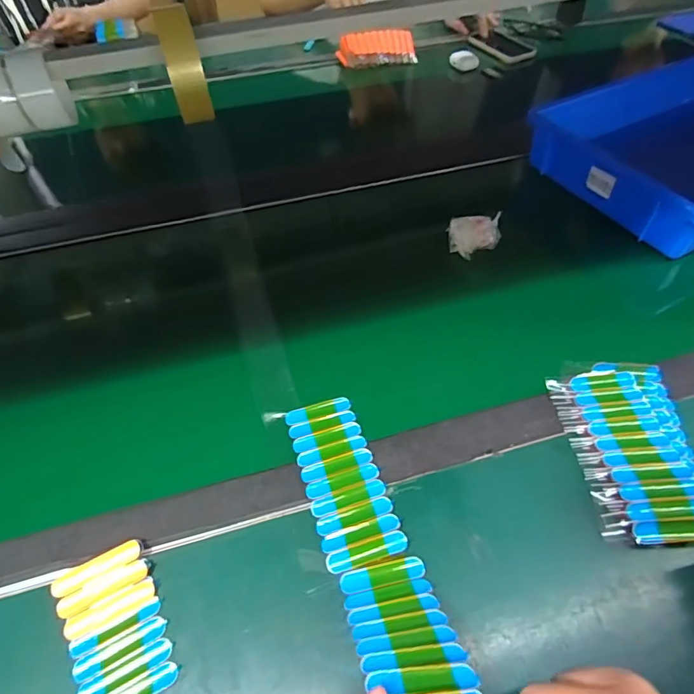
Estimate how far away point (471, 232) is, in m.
0.55
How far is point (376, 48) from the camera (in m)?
0.95
